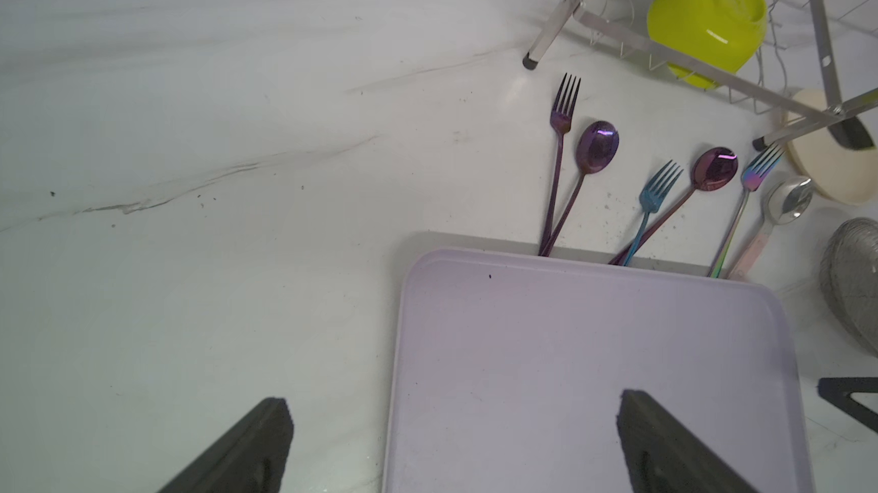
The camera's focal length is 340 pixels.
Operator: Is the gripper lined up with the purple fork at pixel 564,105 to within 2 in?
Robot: no
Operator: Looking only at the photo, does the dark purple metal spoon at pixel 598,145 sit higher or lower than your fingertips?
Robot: higher
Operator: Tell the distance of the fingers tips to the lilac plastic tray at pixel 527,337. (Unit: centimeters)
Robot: 21 cm
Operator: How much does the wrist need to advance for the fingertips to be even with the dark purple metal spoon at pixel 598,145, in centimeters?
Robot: 27 cm
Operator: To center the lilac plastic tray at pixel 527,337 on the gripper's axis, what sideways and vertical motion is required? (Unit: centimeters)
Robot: 8 cm to the right / 13 cm down
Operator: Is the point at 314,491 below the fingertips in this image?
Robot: yes
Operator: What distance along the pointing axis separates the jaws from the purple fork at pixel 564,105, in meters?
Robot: 0.31 m
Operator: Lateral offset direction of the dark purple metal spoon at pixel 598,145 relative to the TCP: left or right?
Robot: right
